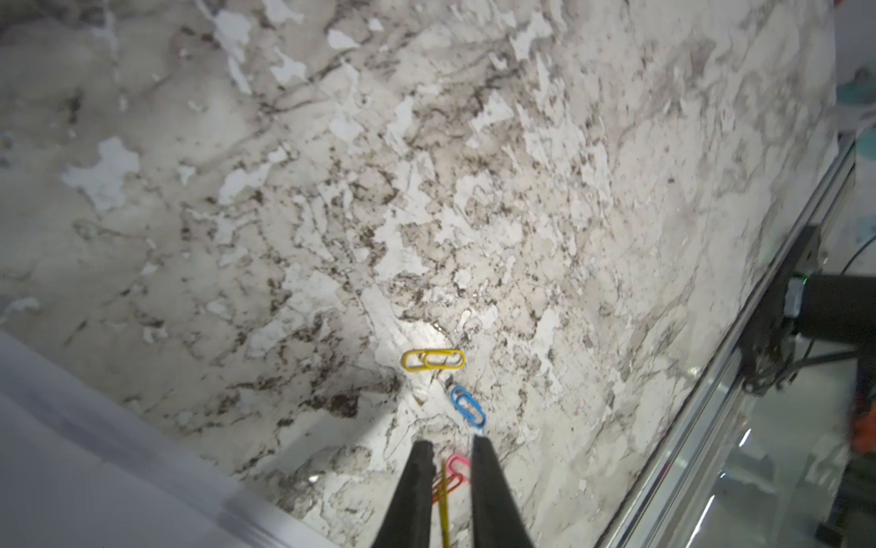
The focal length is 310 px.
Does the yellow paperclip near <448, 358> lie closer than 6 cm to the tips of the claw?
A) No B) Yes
B
